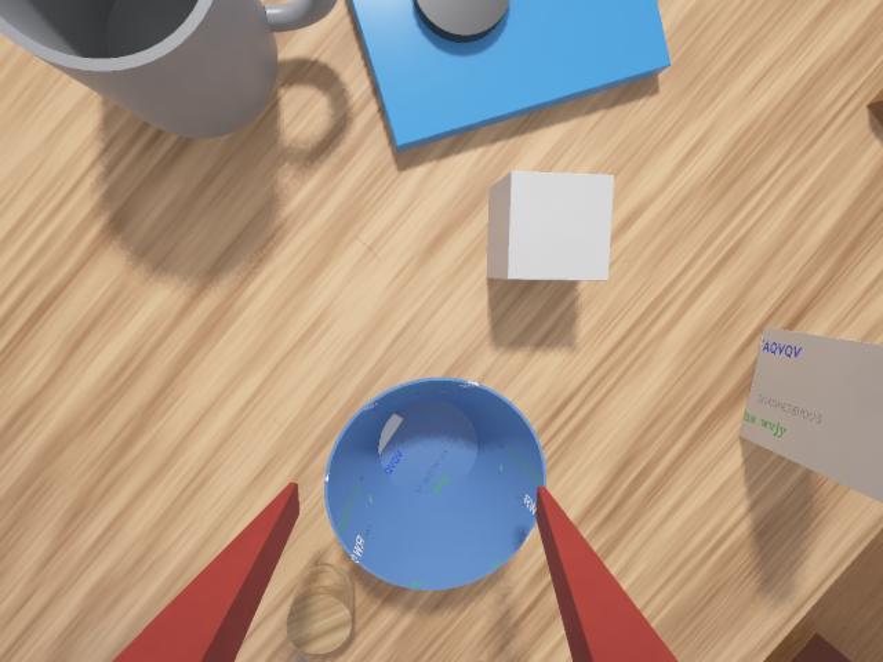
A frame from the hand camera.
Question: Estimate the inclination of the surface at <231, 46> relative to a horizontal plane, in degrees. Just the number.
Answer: 90

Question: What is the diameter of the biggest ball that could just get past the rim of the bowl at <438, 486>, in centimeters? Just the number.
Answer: 9.0

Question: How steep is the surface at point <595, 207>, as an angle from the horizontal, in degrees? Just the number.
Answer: 0

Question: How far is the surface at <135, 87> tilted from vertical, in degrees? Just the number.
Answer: 0

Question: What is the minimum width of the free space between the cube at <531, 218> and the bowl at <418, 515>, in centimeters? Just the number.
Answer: 4.4

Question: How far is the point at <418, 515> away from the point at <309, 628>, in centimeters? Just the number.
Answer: 7.2

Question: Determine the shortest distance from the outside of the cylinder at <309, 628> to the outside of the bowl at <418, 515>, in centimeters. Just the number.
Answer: 3.8

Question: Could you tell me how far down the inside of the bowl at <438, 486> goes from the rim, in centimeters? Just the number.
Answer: 4.5

